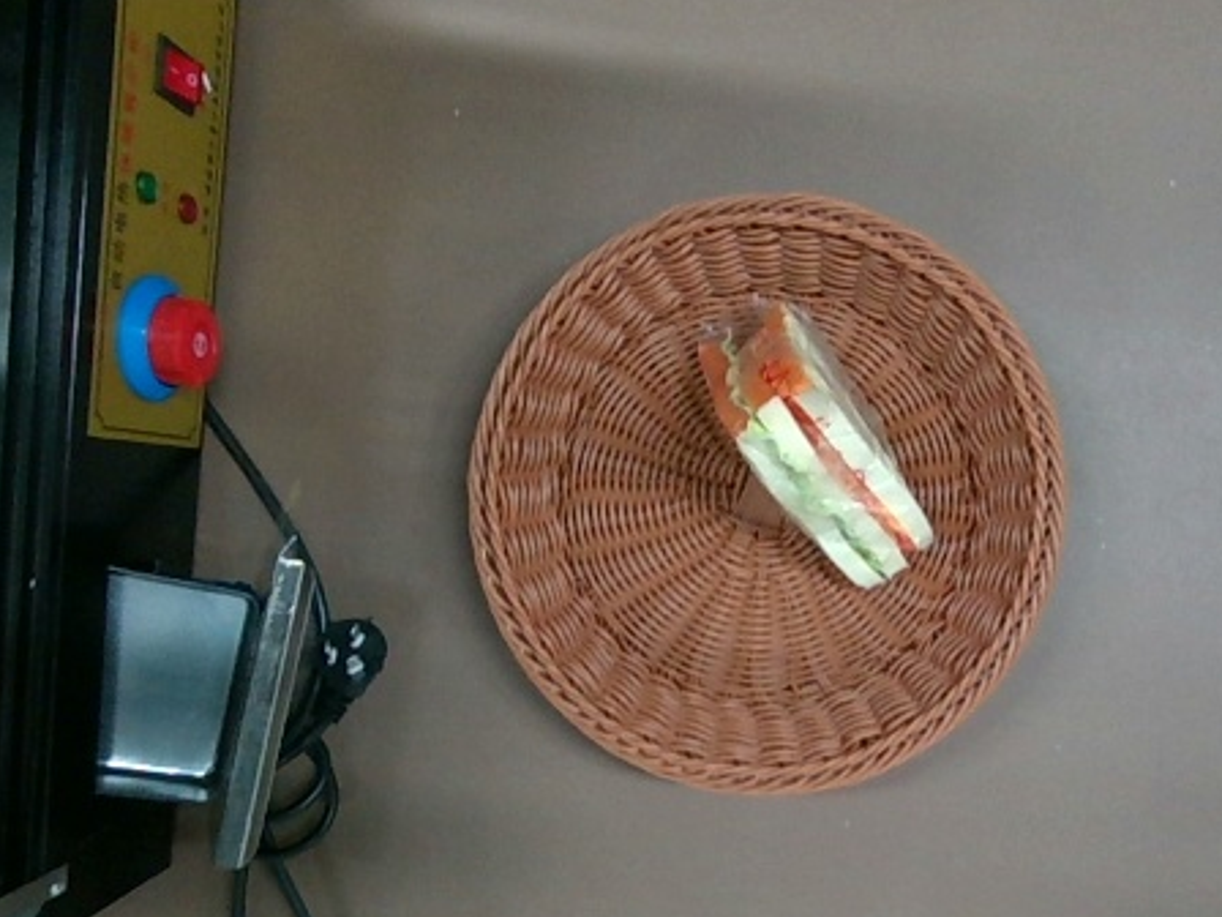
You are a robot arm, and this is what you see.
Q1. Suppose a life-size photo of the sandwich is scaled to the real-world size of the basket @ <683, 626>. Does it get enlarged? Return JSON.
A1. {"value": "yes"}

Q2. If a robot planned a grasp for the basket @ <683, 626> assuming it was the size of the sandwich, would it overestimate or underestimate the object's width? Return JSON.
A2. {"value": "underestimate"}

